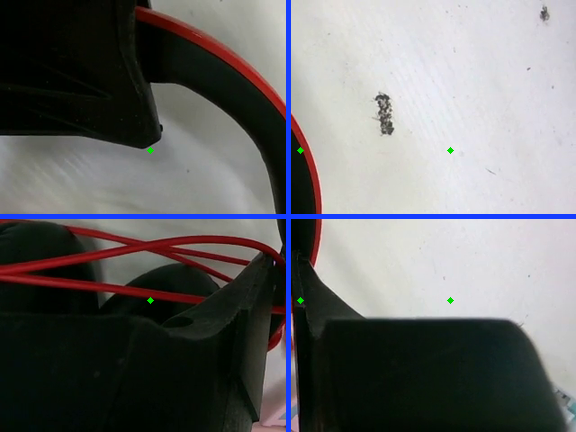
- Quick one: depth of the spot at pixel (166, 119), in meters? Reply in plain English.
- About 0.193 m.
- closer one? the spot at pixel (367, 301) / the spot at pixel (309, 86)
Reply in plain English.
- Closer: the spot at pixel (309, 86)
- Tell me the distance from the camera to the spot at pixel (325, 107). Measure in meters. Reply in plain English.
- That's 0.226 m.
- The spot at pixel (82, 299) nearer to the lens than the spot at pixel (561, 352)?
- Yes.
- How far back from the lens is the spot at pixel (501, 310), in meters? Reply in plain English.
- Roughly 0.330 m.
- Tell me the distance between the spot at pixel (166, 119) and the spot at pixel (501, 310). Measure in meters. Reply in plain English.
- The distance is about 0.331 m.
